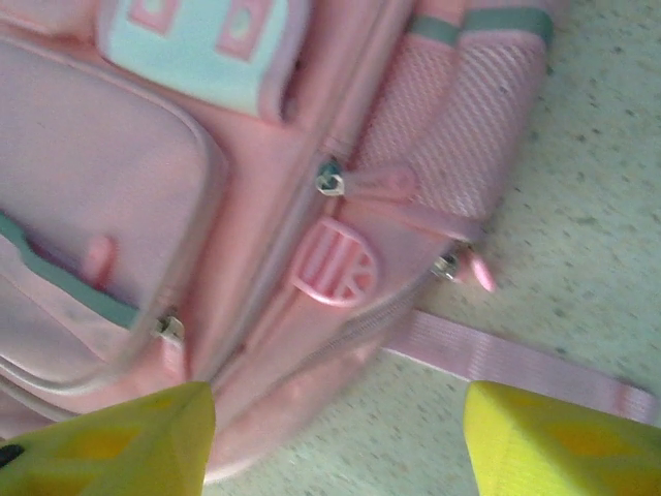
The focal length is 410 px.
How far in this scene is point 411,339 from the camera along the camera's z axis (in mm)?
213

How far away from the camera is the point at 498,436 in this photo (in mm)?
75

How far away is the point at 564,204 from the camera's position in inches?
7.38

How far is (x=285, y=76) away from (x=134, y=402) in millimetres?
135

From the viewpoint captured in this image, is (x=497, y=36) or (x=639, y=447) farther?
(x=497, y=36)

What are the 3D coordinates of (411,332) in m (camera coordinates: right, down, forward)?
(0.042, 0.042, 0.213)

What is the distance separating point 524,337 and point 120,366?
187 millimetres

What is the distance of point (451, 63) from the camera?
0.16 meters

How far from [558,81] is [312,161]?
0.411ft

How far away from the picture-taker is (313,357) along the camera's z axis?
0.18 m

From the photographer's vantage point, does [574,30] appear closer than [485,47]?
No

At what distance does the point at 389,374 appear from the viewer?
0.710 ft

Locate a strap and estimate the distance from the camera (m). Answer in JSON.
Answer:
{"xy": [516, 362], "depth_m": 0.193}

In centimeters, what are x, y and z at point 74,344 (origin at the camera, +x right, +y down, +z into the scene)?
(-11.8, 4.2, 18.4)

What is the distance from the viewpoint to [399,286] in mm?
171

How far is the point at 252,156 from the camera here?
180 millimetres

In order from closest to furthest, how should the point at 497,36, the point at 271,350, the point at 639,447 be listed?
the point at 639,447, the point at 497,36, the point at 271,350

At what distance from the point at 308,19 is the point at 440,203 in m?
0.09
